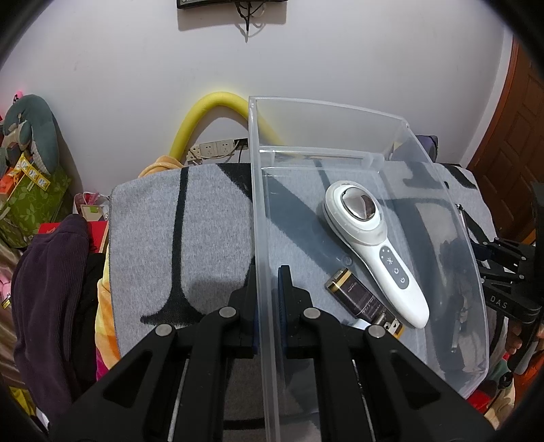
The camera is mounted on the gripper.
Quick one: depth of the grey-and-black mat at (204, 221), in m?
roughly 0.175 metres
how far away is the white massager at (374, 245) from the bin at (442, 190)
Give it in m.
roughly 0.080 metres
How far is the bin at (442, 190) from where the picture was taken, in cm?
roughly 13.3 centimetres
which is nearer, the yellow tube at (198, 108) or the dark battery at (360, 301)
the dark battery
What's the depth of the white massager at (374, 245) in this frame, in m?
roughly 0.149 metres
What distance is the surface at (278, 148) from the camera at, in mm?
roughly 198 millimetres
